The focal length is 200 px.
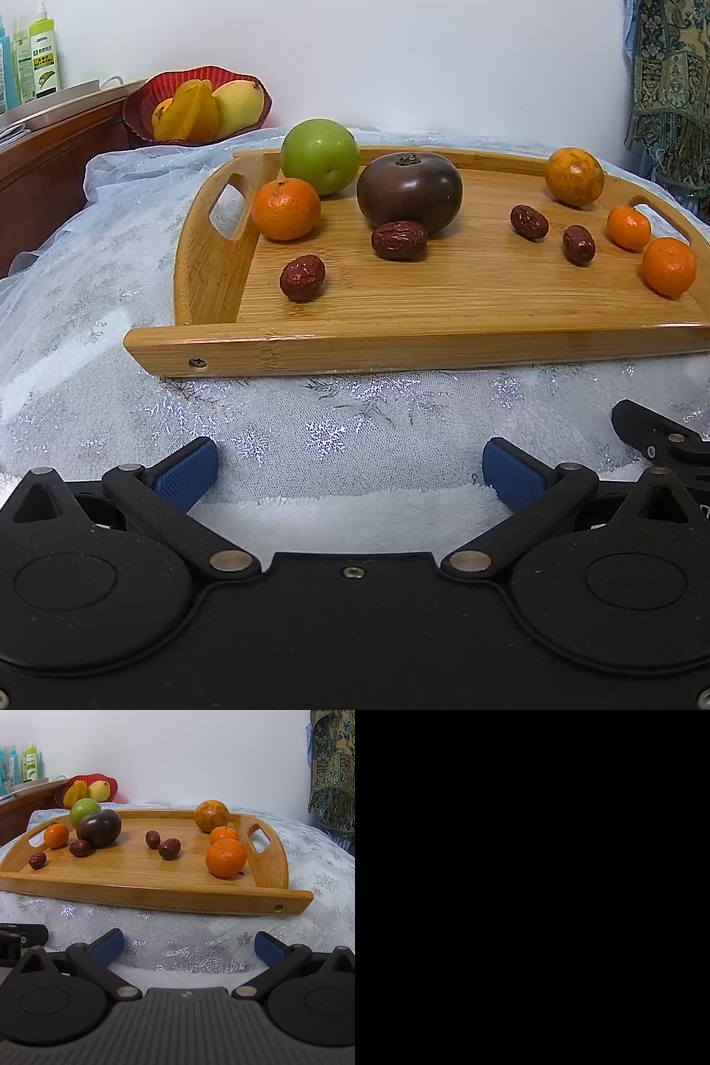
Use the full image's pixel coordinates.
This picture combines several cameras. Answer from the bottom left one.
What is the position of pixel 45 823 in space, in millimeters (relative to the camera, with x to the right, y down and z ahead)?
(-234, -111, 292)

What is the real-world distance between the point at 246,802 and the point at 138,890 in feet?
2.159

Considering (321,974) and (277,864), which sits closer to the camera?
(321,974)

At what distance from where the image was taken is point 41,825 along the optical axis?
0.281 meters

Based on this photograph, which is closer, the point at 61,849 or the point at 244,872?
the point at 244,872

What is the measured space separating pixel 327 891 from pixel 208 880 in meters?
0.148

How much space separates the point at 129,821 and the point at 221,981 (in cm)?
32.4

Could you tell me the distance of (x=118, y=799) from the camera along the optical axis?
0.726 m

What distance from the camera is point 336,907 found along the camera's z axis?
17.3cm

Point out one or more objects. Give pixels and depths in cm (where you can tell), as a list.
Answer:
- dark purple tomato (100,828): 24.2 cm
- red bowl (60,794): 54.6 cm
- bamboo tray (146,895): 16.3 cm
- green apple (83,811)

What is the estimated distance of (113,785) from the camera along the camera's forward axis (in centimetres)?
59.5

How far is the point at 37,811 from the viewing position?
44.0cm

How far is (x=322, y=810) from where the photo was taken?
0.479m

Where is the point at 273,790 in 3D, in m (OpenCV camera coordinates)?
(0.343, -0.354, 0.623)

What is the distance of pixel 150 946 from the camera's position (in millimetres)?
146

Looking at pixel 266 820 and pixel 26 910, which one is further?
pixel 266 820

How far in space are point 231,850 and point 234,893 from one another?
53mm

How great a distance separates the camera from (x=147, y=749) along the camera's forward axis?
0.609 metres
